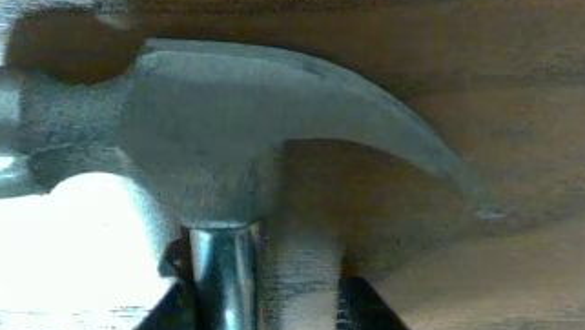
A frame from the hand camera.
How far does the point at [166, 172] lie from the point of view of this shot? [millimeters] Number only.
71
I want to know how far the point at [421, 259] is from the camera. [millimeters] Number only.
98
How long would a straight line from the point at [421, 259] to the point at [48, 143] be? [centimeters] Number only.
6.0
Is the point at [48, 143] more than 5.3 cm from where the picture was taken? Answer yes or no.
yes
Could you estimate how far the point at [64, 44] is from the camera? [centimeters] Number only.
7.7
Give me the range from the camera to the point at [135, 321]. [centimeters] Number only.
9.9
